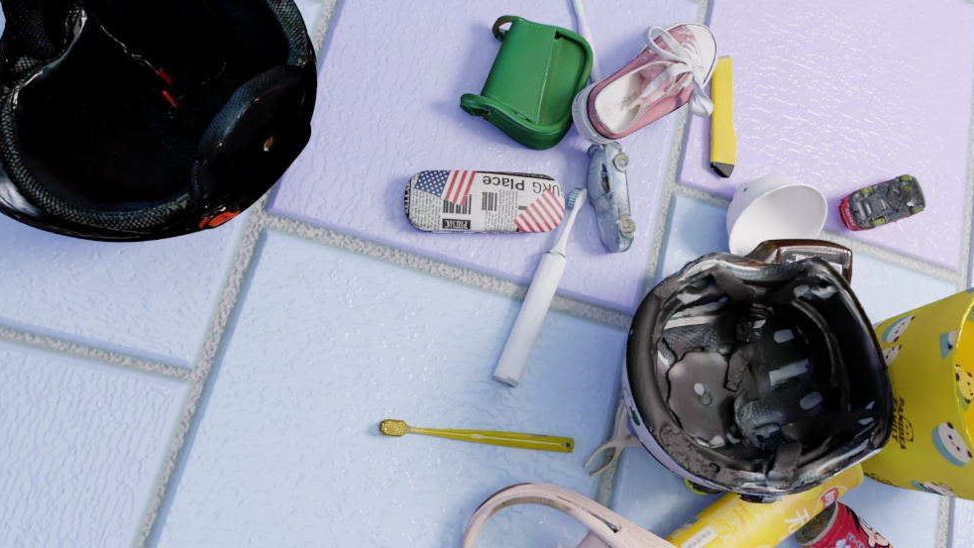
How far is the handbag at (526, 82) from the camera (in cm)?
96.4
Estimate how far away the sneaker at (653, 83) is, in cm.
97.1
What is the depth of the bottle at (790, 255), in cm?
97.6
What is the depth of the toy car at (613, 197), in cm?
96.1
